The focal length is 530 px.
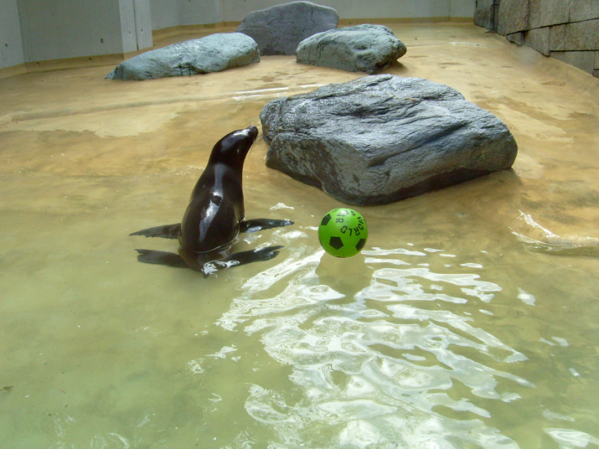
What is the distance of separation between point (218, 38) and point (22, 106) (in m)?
3.98

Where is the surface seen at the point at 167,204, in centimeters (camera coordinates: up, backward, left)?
(16, -414, 104)

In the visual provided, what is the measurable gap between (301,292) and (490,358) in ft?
3.39

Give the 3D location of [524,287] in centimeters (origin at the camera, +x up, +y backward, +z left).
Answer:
(-35, -294, -126)

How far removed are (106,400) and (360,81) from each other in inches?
154

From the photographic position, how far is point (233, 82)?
8.33 meters

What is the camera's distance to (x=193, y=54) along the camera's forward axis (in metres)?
9.38

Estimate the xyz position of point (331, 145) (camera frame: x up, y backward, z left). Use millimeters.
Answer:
(646, -4287, -259)

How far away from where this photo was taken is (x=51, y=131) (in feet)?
20.4

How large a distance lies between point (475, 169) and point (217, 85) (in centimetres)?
503

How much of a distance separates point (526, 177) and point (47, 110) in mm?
6041

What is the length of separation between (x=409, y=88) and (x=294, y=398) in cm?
360

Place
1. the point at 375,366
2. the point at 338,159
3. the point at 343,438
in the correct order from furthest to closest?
the point at 338,159 → the point at 375,366 → the point at 343,438

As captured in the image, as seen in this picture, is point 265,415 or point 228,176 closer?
point 265,415

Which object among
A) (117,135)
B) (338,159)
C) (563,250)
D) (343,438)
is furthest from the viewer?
(117,135)

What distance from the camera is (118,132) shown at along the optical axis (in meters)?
6.07

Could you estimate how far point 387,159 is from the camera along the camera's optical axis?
4.10 metres

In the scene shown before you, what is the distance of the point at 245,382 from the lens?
221cm

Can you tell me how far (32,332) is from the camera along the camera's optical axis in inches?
103

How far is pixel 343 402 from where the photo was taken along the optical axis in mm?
2078

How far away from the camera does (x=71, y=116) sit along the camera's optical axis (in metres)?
6.82

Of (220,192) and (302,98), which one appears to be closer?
(220,192)

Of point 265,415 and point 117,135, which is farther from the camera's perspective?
point 117,135
